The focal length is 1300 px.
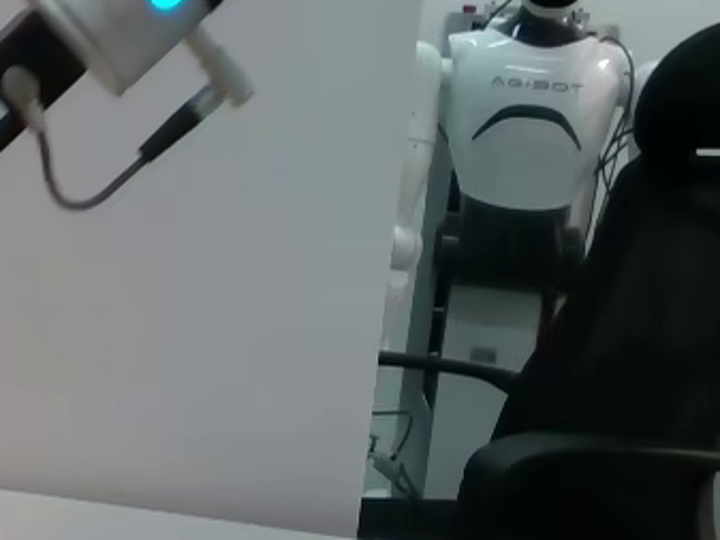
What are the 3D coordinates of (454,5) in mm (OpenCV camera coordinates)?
(173, -497, 2529)

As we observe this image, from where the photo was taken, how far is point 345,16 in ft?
2.460

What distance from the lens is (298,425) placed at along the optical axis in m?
0.769

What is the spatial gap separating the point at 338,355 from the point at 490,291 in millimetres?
1736

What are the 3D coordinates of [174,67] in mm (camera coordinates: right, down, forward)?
(-107, -117, 751)

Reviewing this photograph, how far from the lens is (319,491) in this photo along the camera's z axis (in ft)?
2.534

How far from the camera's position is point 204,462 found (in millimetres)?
769

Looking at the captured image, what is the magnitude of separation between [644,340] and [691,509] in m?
0.339

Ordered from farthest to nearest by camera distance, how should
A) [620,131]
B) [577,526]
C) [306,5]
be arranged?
[620,131]
[577,526]
[306,5]

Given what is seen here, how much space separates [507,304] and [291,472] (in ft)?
5.753

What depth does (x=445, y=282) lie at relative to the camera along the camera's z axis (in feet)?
8.182

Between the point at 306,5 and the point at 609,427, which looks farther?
the point at 609,427

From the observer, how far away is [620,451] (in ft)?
4.618

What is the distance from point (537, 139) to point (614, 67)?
0.177 meters

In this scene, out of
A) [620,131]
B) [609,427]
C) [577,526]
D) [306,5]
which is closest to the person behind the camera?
[306,5]

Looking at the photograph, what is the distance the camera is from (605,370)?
6.104 ft

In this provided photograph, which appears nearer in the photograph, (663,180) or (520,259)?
(663,180)

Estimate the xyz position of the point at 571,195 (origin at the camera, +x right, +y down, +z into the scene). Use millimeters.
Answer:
(368, -129, 2348)

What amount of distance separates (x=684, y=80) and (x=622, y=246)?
0.247 metres

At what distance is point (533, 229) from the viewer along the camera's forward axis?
2.368 m

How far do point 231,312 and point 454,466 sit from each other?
70.76 inches

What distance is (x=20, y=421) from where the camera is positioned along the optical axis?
76.6cm
